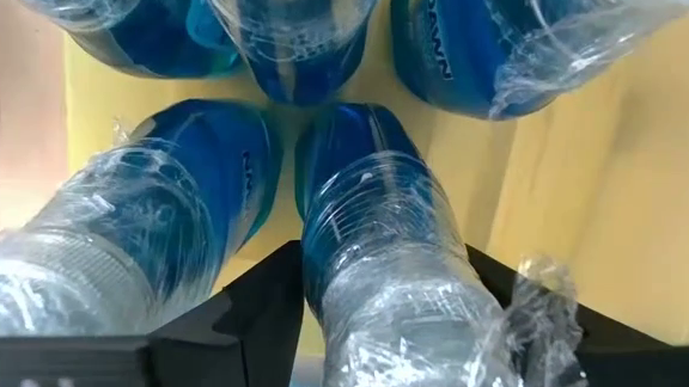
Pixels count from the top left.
What is the Euclidean distance between the spot at pixel 556,120 and the spot at pixel 47,4 (inches)?
8.4 in.
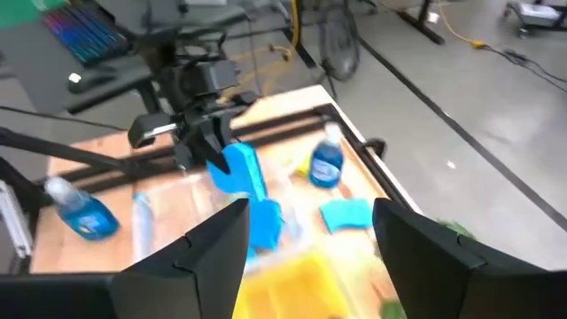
What is the Euclidean distance between the spot at pixel 319,75 and the spot at pixel 120,36 (inches)?
67.1 in.
